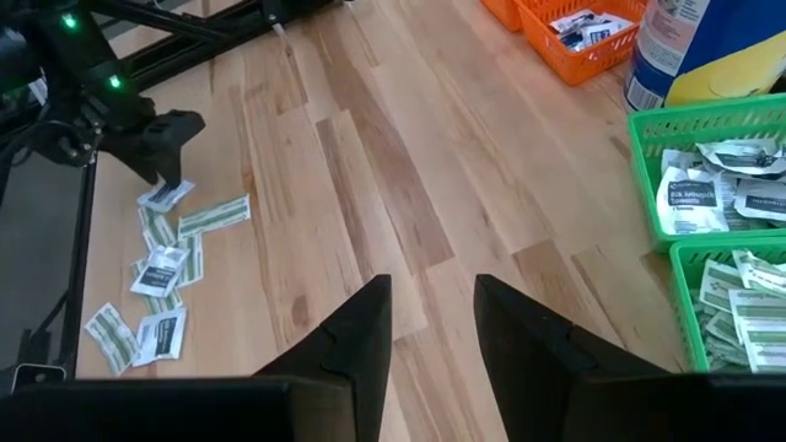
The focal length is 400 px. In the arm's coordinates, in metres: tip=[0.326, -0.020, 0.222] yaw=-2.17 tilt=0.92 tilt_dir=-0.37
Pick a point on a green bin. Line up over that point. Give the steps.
Green bin: pixel (672, 128)
Going straight down, the gripper lands at: (502, 389)
Error right in the picture: about 0.164 m
Error up in the picture: about 0.187 m
Picture right, in the arm's axes = (cos(yaw), sin(yaw)) = (cos(-2.17), sin(-2.17)) = (-0.564, -0.826)
Picture up, in the arm's axes = (-sin(yaw), cos(yaw)) = (0.826, -0.564)
Move = error right * picture right + error up * picture up = 0.164 * (-0.564, -0.826) + 0.187 * (0.826, -0.564) = (0.062, -0.241) m
Goal = tip + move = (0.326, -0.020) + (0.062, -0.241) = (0.388, -0.261) m
Length of the move = sqrt(0.062^2 + (-0.241)^2) = 0.249 m
Lined up already (within 0.02 m)? 0.249 >= 0.02, so no
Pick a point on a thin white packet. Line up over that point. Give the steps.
Thin white packet: pixel (156, 280)
Going straight down, the gripper lands at: (502, 389)
Error right in the picture: about -0.350 m
Error up in the picture: about 0.118 m
Picture right, in the arm's axes = (cos(yaw), sin(yaw)) = (cos(-2.17), sin(-2.17)) = (-0.564, -0.826)
Picture up, in the arm's axes = (-sin(yaw), cos(yaw)) = (0.826, -0.564)
Move = error right * picture right + error up * picture up = -0.350 * (-0.564, -0.826) + 0.118 * (0.826, -0.564) = (0.295, 0.223) m
Goal = tip + move = (0.326, -0.020) + (0.295, 0.223) = (0.621, 0.203) m
Length of the move = sqrt(0.295^2 + 0.223^2) = 0.370 m
Lined up already (within 0.02 m)? 0.370 >= 0.02, so no
